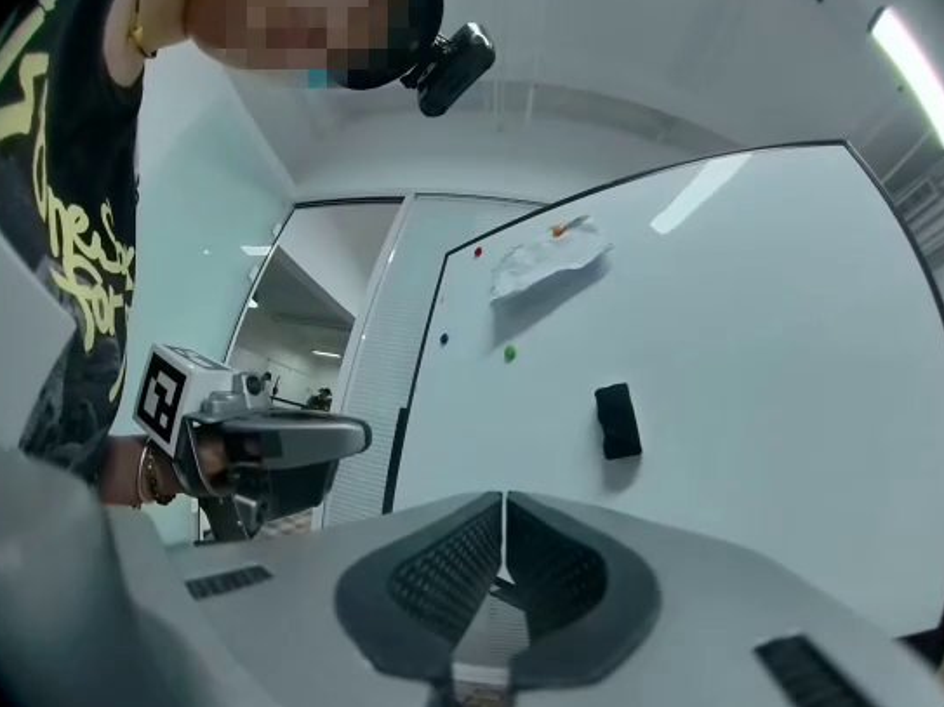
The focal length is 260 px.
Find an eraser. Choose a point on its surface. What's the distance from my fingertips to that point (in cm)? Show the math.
Where the fingertips would meet: pixel (488, 488), depth ≈ 10.7 cm
Eraser: pixel (618, 419), depth ≈ 36.2 cm
Ahead = object depth - fingertip depth = 36.2 - 10.7 = 25.5 cm
Right of the fingertips ≈ 17.2 cm
Down from the fingertips ≈ 2.8 cm
Straight-line distance = sqrt(ahead^2 + right^2 + down^2) = sqrt(25.5^2 + 17.2^2 + 2.8^2) = 30.9 cm
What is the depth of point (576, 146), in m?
1.720
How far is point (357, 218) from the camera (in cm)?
171.0
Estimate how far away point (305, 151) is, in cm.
172.7
